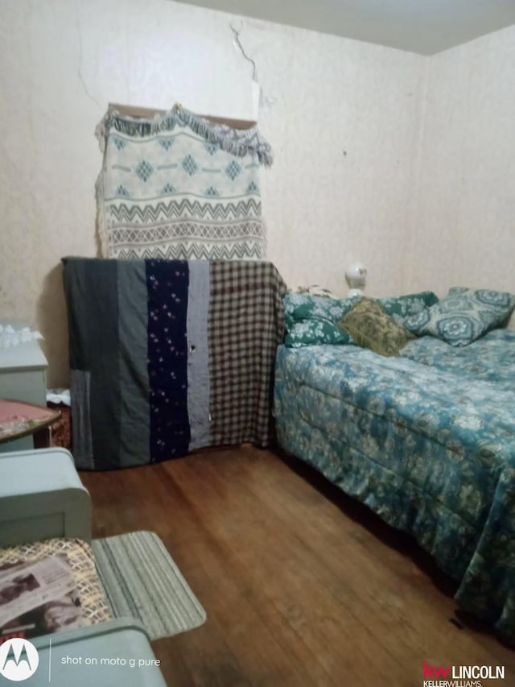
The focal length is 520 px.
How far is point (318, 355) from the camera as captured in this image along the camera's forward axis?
107 inches

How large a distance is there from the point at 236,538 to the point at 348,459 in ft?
2.05

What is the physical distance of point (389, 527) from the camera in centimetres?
230

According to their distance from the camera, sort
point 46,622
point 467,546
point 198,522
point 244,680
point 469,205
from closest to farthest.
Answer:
1. point 46,622
2. point 244,680
3. point 467,546
4. point 198,522
5. point 469,205

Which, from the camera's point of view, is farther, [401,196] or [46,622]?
[401,196]

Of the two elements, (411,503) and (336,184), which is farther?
(336,184)

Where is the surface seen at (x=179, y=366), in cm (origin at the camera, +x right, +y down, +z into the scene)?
(-43, 12, 284)

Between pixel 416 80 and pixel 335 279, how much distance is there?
148 centimetres

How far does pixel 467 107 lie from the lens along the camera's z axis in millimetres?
3303

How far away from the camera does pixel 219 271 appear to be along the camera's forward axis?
2855mm

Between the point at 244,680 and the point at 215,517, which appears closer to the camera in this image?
the point at 244,680

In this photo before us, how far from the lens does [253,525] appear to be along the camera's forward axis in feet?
7.46

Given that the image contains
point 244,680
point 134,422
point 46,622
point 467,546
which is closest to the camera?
point 46,622

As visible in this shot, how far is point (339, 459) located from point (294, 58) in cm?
240

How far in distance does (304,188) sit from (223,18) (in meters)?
1.06

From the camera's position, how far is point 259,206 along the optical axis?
3143 millimetres

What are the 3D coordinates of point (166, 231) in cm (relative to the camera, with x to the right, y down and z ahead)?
(-51, -63, 293)

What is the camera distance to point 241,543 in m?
2.14

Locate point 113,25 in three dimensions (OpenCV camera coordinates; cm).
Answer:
(-75, -166, 269)

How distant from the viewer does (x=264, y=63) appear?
3.07 meters

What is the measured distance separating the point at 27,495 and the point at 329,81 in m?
3.04

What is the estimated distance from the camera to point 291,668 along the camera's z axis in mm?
1542

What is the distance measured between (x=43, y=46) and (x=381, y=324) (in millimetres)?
2335
